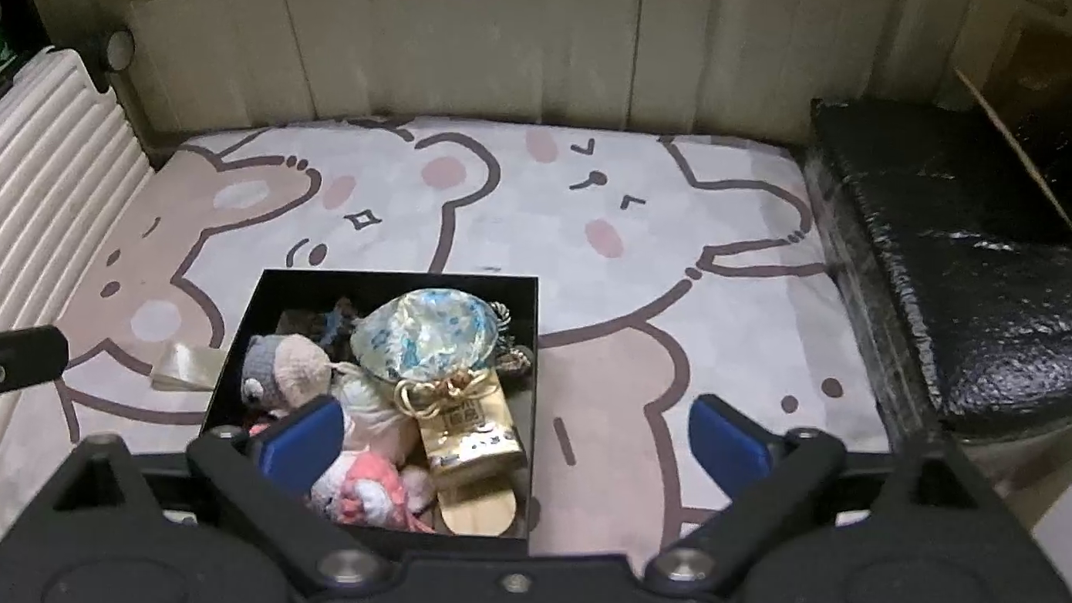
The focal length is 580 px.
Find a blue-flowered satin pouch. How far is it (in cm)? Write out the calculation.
Pixel: (425, 335)
Endpoints: (351, 337), (497, 333)
Span in pixels = √((497 - 351)² + (337 - 333)²) = 146 px
Real span ≈ 9.0 cm
Depth = focal length · real span / span in pixels = 580 · 9.0 / 146 = 35.8 cm
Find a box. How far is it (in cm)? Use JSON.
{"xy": [279, 290], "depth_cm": 39.0}
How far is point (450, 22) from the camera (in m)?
0.51
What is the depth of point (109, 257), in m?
0.49
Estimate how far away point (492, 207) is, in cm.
51.6
